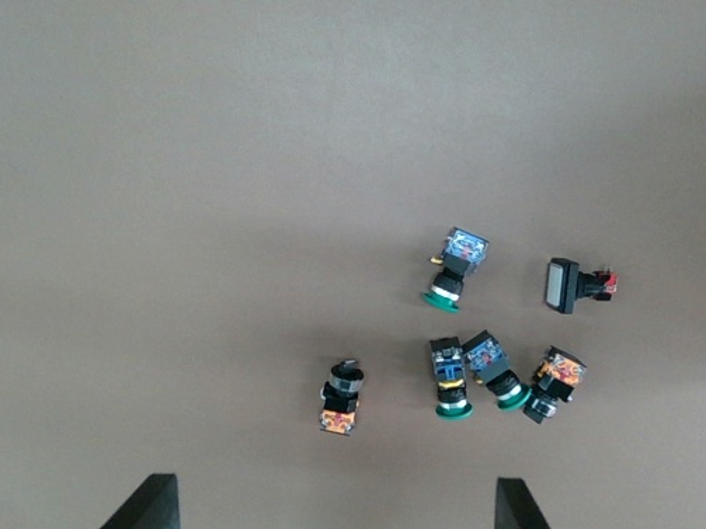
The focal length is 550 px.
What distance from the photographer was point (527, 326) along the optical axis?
0.549 meters

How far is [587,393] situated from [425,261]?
8.89 inches

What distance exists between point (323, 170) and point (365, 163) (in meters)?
0.041

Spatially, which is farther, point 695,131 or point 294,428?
point 294,428

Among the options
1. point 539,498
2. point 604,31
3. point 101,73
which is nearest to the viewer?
point 604,31

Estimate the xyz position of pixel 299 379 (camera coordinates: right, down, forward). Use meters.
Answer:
(-0.056, 0.123, 0.577)

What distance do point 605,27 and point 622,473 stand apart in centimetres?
46.1

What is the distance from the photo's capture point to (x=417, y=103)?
515 mm

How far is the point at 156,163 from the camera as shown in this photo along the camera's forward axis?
1.778 ft

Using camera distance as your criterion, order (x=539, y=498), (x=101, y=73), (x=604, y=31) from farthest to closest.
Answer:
1. (x=539, y=498)
2. (x=101, y=73)
3. (x=604, y=31)

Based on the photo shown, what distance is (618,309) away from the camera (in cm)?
54.0

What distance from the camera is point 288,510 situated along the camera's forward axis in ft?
1.998

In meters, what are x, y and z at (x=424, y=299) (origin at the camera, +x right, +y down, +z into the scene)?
(0.073, 0.036, 0.551)

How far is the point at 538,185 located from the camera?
1.712ft

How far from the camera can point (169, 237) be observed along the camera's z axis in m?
0.556

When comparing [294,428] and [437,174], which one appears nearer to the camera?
[437,174]

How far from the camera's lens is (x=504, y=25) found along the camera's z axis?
497 mm

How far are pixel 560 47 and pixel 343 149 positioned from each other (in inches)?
8.68

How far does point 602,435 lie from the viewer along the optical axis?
0.568 metres

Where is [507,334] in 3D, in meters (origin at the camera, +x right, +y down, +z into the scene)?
(0.160, 0.073, 0.552)

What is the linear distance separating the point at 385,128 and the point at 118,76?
0.256 metres

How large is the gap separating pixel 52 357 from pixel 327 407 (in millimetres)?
302

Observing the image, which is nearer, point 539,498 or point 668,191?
point 668,191
